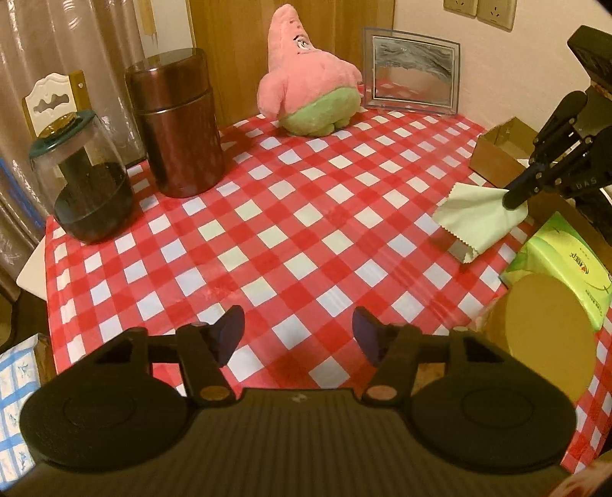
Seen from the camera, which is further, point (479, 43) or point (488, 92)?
point (488, 92)

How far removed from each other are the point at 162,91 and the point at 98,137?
0.103 metres

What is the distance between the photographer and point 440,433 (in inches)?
1.68

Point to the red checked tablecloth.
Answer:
(291, 237)

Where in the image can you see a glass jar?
[84,184]

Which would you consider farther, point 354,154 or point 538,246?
point 354,154

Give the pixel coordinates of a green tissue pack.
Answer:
(566,268)

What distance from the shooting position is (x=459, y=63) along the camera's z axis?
442 millimetres

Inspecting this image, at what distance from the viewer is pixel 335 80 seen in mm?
384

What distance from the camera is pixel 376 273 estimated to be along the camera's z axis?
295mm

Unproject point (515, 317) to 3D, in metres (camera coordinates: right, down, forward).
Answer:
(0.119, 0.041, 0.118)

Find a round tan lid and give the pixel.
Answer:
(547,333)

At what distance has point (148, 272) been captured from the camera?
29.6 centimetres

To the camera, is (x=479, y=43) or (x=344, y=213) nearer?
(x=344, y=213)

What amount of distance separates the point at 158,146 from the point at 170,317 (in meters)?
0.207

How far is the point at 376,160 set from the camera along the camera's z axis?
0.415 m

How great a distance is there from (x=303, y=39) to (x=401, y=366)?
49.9 centimetres

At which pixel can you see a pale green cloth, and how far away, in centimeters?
[478,220], 23.1 centimeters

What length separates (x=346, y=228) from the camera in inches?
13.10

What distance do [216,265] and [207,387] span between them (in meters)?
0.250

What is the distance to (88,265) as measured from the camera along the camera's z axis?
11.71 inches

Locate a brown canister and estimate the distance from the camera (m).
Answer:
(176, 126), 0.301 m

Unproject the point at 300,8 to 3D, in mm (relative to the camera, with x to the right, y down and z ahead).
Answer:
(5, -437, 400)
